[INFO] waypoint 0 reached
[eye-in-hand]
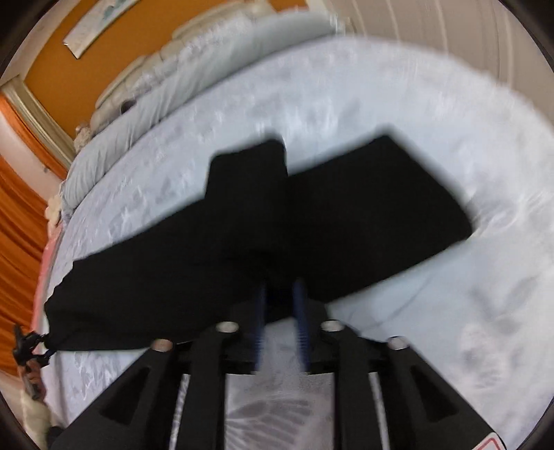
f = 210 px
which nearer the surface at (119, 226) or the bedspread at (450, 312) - The bedspread at (450, 312)
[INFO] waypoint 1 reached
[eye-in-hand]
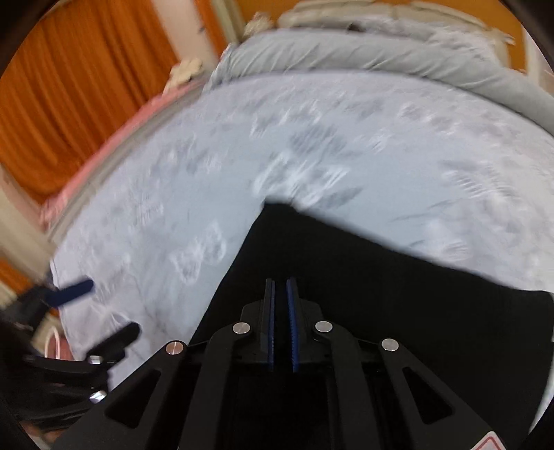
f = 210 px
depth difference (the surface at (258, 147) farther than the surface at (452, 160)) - 12.3 cm
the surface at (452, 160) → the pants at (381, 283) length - 23.7 cm
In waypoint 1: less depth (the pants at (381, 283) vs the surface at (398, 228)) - The pants at (381, 283)
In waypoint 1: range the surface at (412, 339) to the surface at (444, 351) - 3.1 cm
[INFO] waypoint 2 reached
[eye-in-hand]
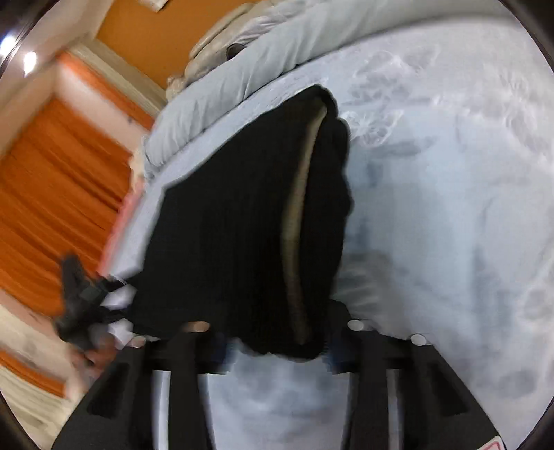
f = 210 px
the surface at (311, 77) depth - 31.3 cm
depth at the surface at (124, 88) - 133.8 cm
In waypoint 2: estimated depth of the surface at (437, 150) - 10.5 cm
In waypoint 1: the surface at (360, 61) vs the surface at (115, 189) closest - The surface at (115, 189)
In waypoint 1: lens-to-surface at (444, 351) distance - 10.4 cm
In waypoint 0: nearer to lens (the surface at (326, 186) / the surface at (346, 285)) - The surface at (346, 285)
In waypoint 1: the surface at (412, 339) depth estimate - 11.9 cm
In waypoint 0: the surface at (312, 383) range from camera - 10.5 cm
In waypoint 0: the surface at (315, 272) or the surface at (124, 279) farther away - The surface at (124, 279)
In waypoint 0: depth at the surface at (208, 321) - 14.8 cm
